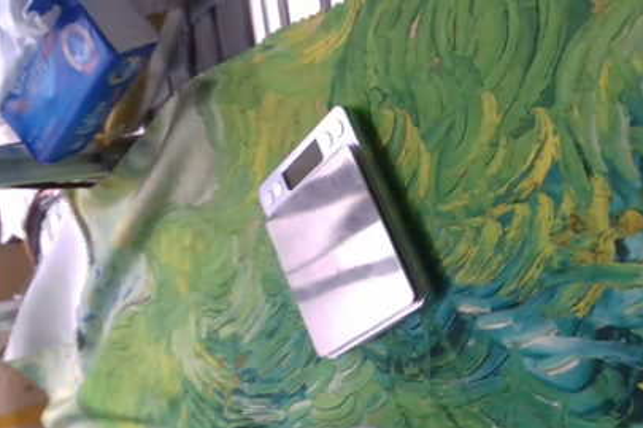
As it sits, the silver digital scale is 0.6 inches tall.
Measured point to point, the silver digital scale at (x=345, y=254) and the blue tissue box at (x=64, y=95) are 9.4 inches apart.
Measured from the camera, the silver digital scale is 16.5 inches away.
